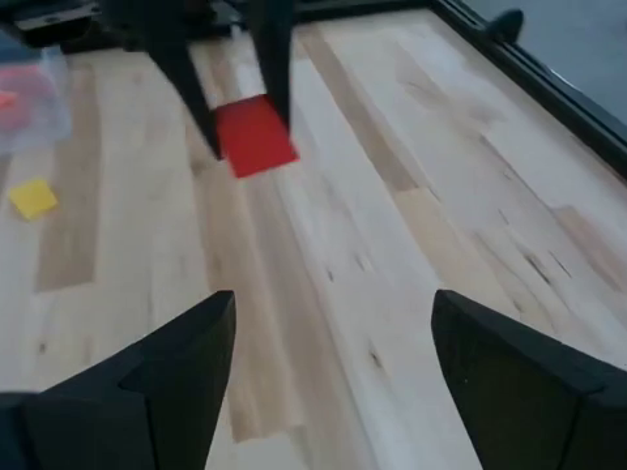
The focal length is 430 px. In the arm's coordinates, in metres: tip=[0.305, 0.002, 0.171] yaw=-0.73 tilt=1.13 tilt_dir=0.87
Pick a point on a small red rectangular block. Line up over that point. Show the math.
Small red rectangular block: pixel (256, 145)
Spot straight below the gripper: below the image
Gap right in the image ≈ -0.030 m
Gap up in the image ≈ 0.102 m
Image right, in the arm's axes = (cos(yaw), sin(yaw)) = (cos(-0.73), sin(-0.73)) = (0.745, -0.667)
Image up, in the arm's axes = (-sin(yaw), cos(yaw)) = (0.667, 0.745)
Move = gap right · image right + gap up · image up = -0.030 · (0.745, -0.667) + 0.102 · (0.667, 0.745) = (0.046, 0.096) m
Goal = tip + move = (0.305, 0.002) + (0.046, 0.096) = (0.351, 0.098) m
Length of the move = √(0.046² + 0.096²) = 0.106 m
Lined up before the move (within 0.02 m)? 0.106 ≥ 0.02, so no
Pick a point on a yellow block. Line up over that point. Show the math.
Yellow block: pixel (33, 197)
Spot straight below the gripper: below the image
Gap right in the image ≈ -0.259 m
Gap up in the image ≈ 0.228 m
Image right, in the arm's axes = (cos(yaw), sin(yaw)) = (cos(-0.73), sin(-0.73)) = (0.745, -0.667)
Image up, in the arm's axes = (-sin(yaw), cos(yaw)) = (0.667, 0.745)
Move = gap right · image right + gap up · image up = -0.259 · (0.745, -0.667) + 0.228 · (0.667, 0.745) = (-0.041, 0.343) m
Goal = tip + move = (0.305, 0.002) + (-0.041, 0.343) = (0.264, 0.345) m
Length of the move = √((-0.041)² + 0.343²) = 0.345 m
Lined up before the move (within 0.02 m)? 0.345 ≥ 0.02, so no
